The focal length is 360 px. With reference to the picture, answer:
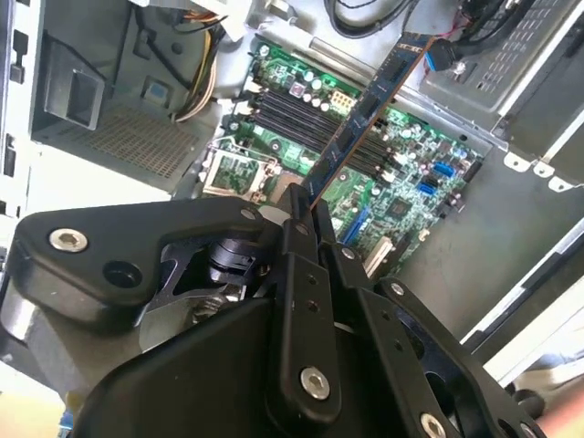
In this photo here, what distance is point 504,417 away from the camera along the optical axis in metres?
0.080

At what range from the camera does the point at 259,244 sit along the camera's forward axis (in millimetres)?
112

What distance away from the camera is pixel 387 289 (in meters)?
0.112

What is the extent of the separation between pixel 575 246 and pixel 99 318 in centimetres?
26.6

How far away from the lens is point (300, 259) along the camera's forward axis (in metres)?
0.099

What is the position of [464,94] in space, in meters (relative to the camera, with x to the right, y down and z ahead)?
(0.123, -0.088, 0.254)

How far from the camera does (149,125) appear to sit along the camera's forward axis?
29.4 centimetres

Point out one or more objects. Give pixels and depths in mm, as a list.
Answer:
- ram (370, 114): 141 mm

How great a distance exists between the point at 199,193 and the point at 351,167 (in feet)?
0.524

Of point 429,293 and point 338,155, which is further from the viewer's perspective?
point 429,293

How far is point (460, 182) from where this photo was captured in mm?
369

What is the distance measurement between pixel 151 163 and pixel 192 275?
0.524 ft

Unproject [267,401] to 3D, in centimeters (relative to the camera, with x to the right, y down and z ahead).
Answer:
(-0.4, 3.2, 6.3)

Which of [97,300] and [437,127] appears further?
[437,127]

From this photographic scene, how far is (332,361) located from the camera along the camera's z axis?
7.0cm

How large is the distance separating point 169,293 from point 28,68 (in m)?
0.159

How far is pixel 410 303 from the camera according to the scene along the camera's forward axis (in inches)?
4.36

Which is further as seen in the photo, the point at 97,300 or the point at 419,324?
the point at 419,324
